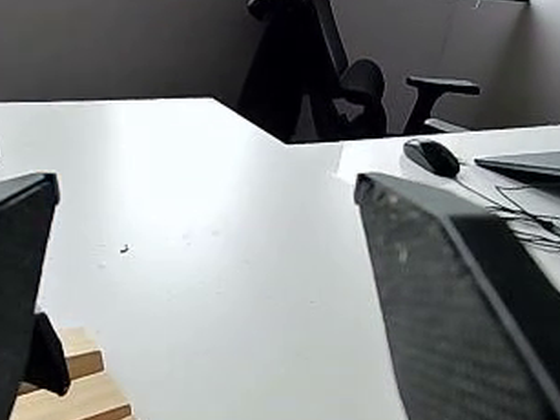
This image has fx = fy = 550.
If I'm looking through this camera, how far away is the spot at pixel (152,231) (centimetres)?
~56.9 cm
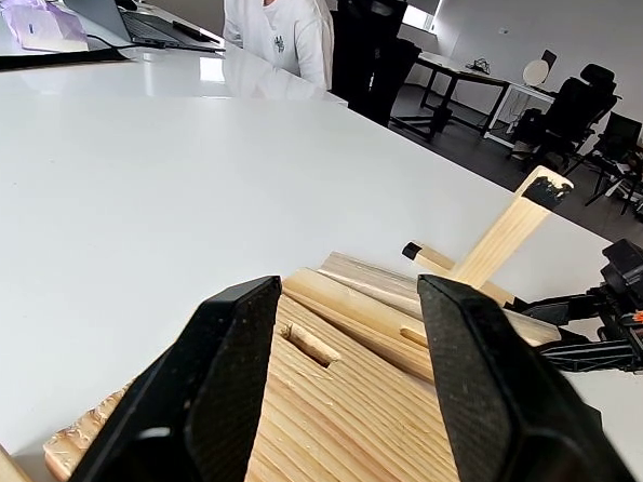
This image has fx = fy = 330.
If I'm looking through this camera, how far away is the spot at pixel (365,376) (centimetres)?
~18.2 cm
